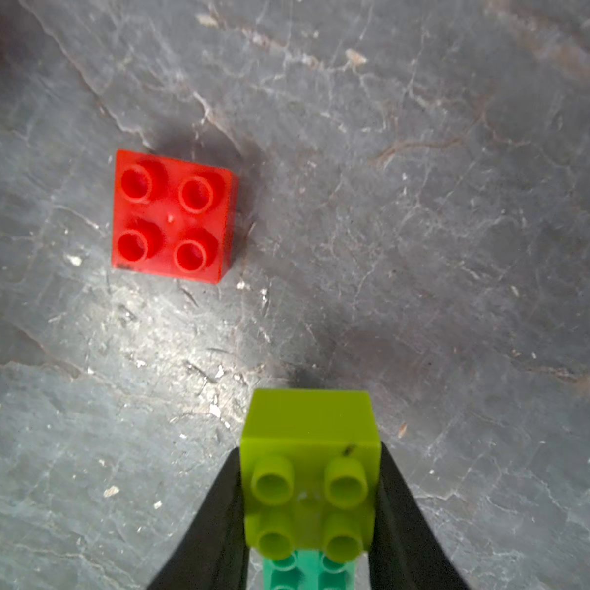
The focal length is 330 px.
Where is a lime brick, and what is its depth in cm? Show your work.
Pixel: (310, 443)
Opposite edges: (241, 473), (377, 478)
Size in pixels = √((377 - 241)² + (478 - 473)²) = 136 px
Physical size ≈ 3.2 cm
Depth = focal length · physical size / size in pixels = 330 · 3.2 / 136 = 7.8 cm
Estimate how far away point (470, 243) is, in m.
0.122
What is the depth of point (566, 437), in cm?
14.3
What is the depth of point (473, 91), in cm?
11.1
